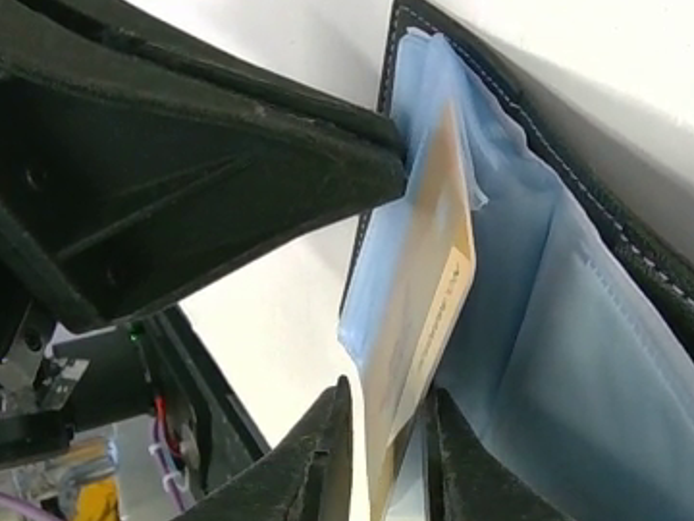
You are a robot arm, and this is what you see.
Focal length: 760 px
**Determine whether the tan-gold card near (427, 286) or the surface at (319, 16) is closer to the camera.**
the tan-gold card near (427, 286)

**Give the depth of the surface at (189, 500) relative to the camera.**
55.7 centimeters

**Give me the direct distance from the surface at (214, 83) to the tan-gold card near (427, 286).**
6.6 centimeters

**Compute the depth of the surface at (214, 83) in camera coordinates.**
16.7 centimeters

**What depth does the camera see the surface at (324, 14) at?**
22.3 centimeters

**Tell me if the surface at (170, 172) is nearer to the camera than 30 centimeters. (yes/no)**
yes

